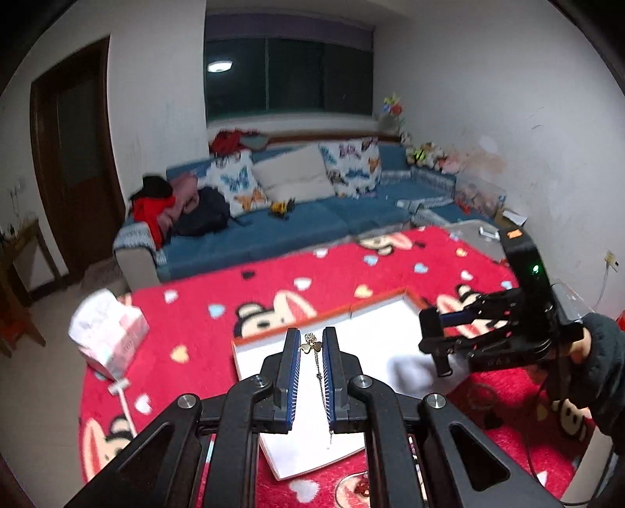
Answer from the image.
Given pixel (425, 118) and pixel (271, 405), the farther one from the lens is pixel (425, 118).
Comparing pixel (361, 415) with pixel (275, 87), the nearer to the camera is pixel (361, 415).
From where the picture was taken, pixel (209, 201) is about 130.9cm away.
The distance separating pixel (209, 201) and pixel (434, 254) is roughly 125.5cm.
Pixel (156, 96) lies at roughly 109.8cm from the camera.
Pixel (434, 254) lies at roughly 57.8cm from the camera.
Going straight from pixel (271, 405) to pixel (275, 87) covers 277.7cm.
